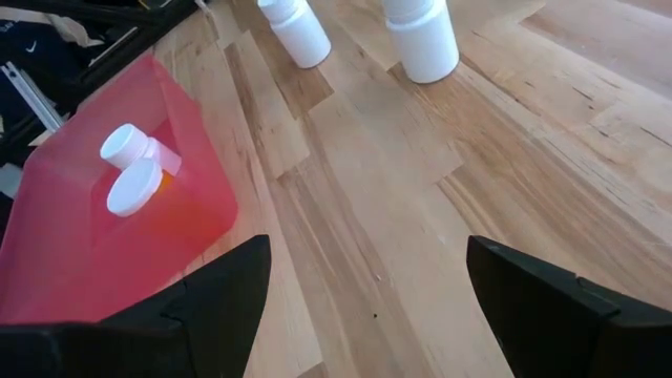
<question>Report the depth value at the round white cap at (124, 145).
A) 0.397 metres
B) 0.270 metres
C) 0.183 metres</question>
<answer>B) 0.270 metres</answer>
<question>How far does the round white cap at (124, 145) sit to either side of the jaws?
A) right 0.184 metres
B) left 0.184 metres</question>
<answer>B) left 0.184 metres</answer>
